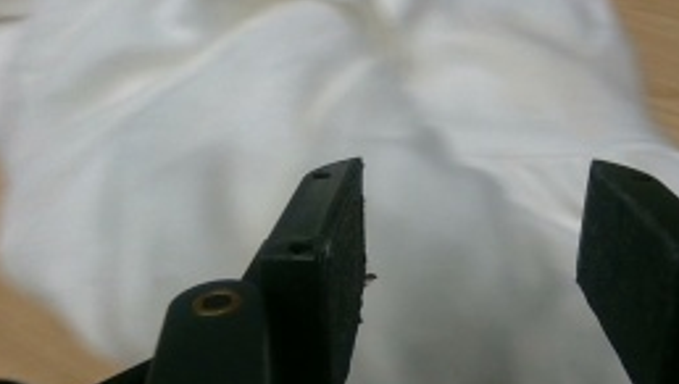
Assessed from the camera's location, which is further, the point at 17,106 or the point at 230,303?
the point at 17,106

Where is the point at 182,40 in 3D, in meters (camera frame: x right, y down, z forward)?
(-0.065, -0.064, 0.250)

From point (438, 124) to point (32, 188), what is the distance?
15.0cm

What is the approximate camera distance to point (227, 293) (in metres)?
0.074

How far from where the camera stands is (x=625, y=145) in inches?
8.14

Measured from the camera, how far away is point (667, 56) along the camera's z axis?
24.9 cm

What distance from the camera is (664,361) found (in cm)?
7.1

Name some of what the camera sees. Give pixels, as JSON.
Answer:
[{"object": "cloth", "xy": [256, 24]}]

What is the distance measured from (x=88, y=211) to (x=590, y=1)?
0.225 metres

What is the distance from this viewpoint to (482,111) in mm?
223

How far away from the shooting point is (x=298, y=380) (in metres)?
0.078

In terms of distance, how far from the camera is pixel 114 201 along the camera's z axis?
0.692ft

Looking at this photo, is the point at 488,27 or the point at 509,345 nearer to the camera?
the point at 509,345

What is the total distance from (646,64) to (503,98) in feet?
0.267

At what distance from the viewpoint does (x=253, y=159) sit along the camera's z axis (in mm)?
216

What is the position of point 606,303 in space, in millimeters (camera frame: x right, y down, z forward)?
(44, 18, 89)

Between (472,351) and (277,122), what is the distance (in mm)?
111

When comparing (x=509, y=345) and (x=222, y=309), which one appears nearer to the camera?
(x=222, y=309)
